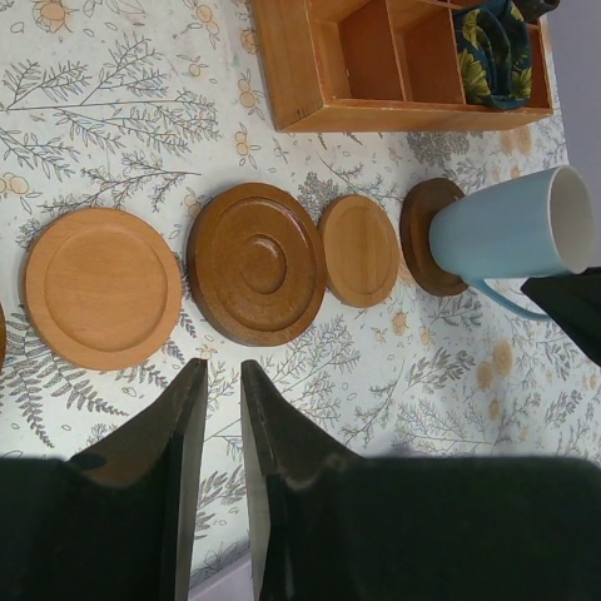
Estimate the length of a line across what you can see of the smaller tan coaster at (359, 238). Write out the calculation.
Physical span ≈ 8.8 cm
Opposite edges: (352, 195), (370, 305)
Apparent span = sqrt((370 - 352)^2 + (305 - 195)^2) = 111 px
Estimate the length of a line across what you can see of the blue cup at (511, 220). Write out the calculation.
Physical span ≈ 10.4 cm
Opposite edges: (469, 194), (586, 268)
Apparent span = sqrt((586 - 469)^2 + (268 - 194)^2) = 138 px
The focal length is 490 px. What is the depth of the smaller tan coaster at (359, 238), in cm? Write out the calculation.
Depth = focal length * physical span / apparent span = 490 * 8.8 / 111 = 38.8 cm
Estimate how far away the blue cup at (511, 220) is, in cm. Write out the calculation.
Depth = focal length * physical span / apparent span = 490 * 10.4 / 138 = 36.9 cm
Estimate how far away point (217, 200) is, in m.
0.305
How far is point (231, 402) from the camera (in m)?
0.316
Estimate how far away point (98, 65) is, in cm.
27.7
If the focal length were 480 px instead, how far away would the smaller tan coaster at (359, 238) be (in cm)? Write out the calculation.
Depth = focal length * physical span / apparent span = 480 * 8.8 / 111 = 38.1 cm
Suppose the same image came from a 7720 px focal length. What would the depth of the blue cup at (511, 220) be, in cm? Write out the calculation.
Depth = focal length * physical span / apparent span = 7720 * 10.4 / 138 = 581.8 cm
